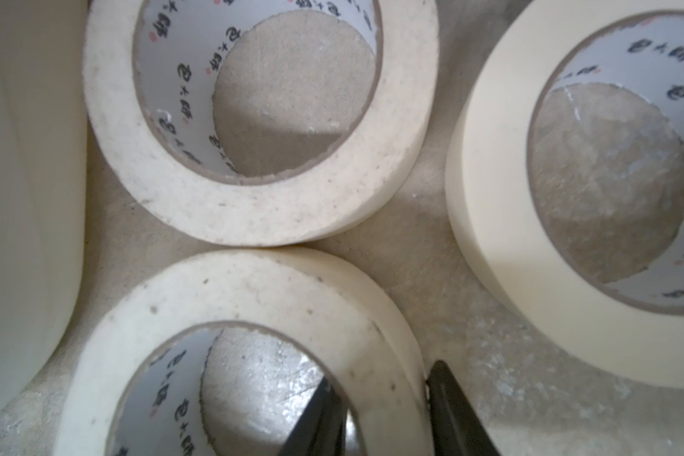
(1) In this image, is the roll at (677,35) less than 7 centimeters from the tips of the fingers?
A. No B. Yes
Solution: A
